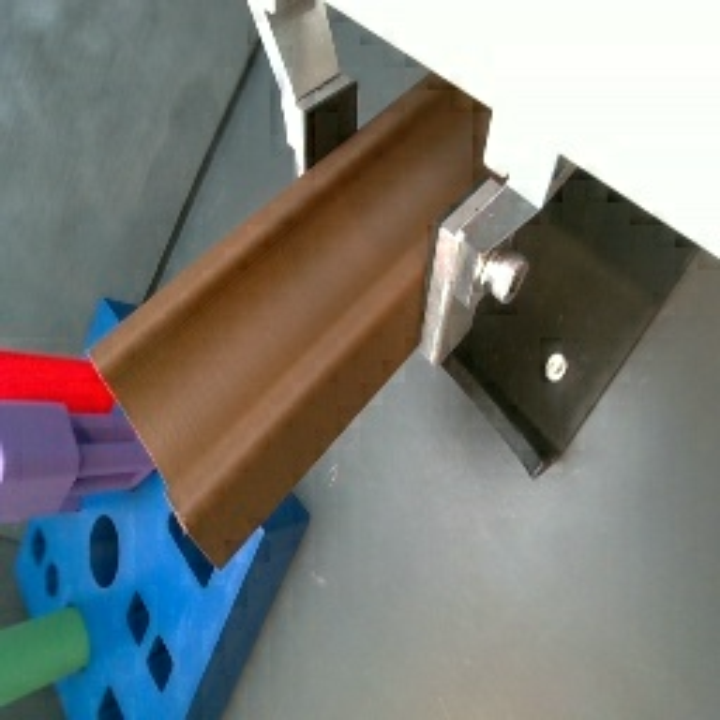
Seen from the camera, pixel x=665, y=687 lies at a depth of 205 mm.
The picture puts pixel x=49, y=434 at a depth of 262 mm.
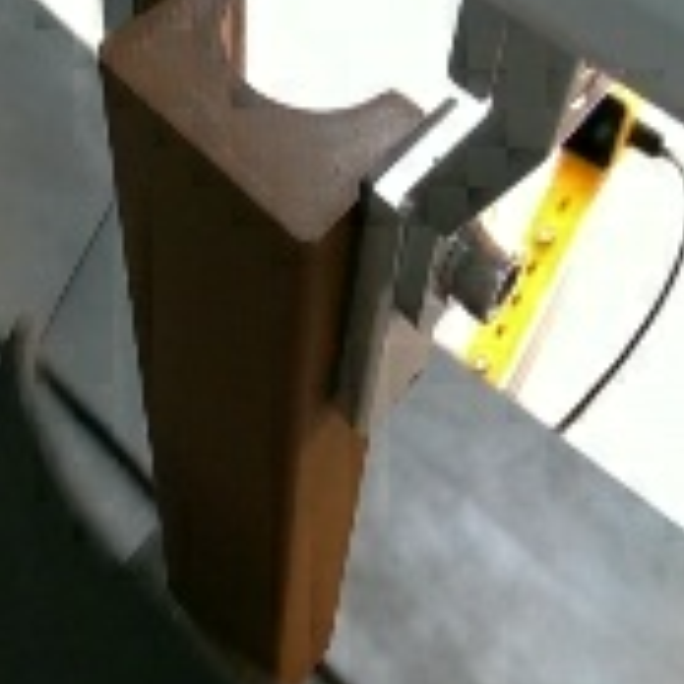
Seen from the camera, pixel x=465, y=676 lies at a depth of 380 mm.
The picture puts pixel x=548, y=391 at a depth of 599 mm.
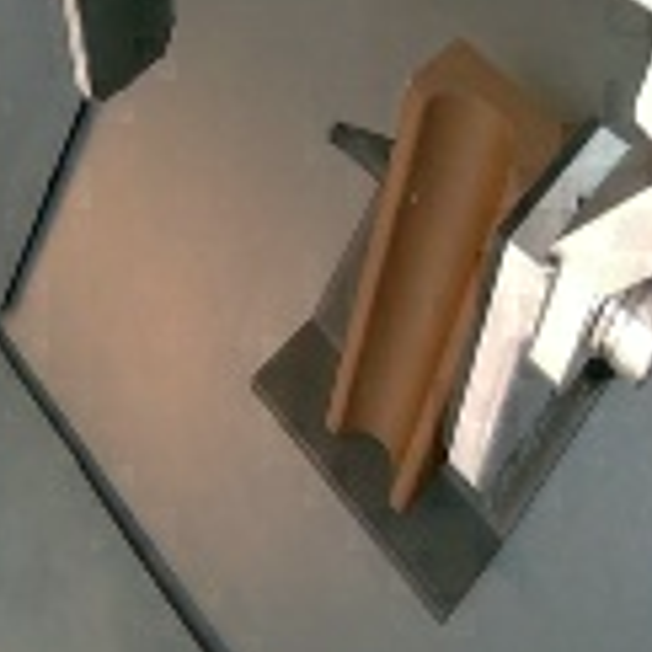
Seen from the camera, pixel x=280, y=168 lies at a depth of 421 mm.
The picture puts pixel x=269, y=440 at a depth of 430 mm.
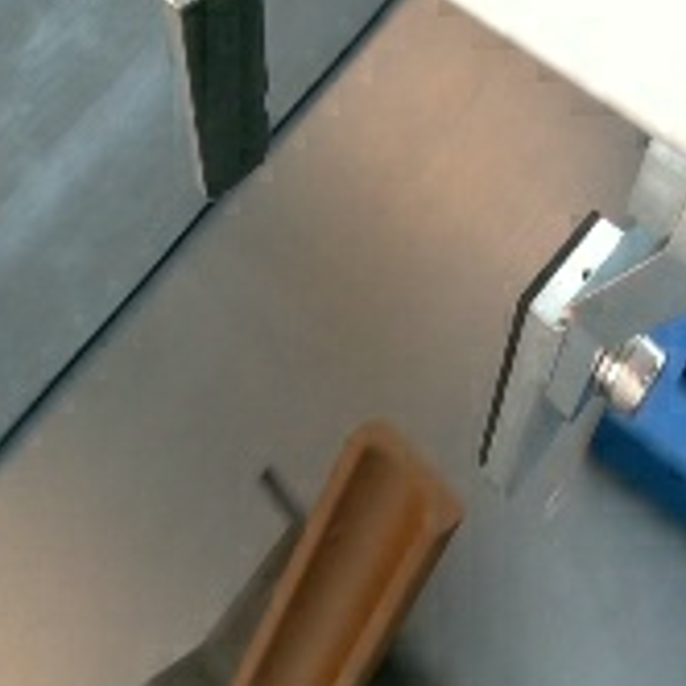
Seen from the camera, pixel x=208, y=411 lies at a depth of 399 mm.
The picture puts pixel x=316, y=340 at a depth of 404 mm.
